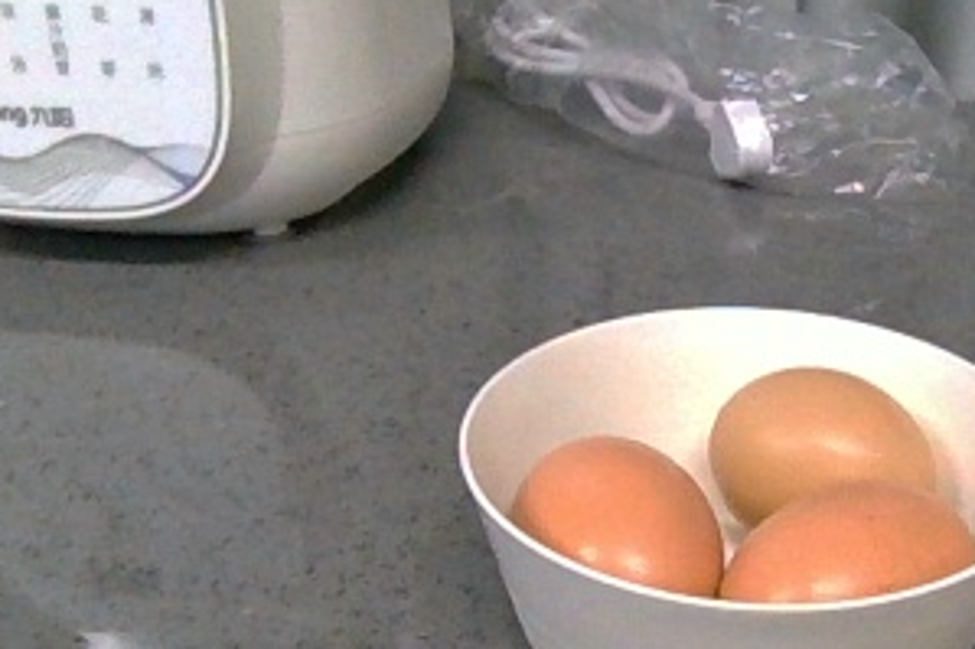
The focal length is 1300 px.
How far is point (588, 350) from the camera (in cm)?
29.8
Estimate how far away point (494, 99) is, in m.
0.644
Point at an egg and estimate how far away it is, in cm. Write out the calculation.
Position in the image: (614, 503)
Edge pixels: (532, 467), (722, 552)
Apparent size = sqrt((722 - 532)**2 + (552 - 467)**2) = 208 px
Real size ~ 4.3 cm
Depth = focal length * real size / apparent size = 1300 * 4.3 / 208 = 26.9 cm
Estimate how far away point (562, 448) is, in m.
0.271
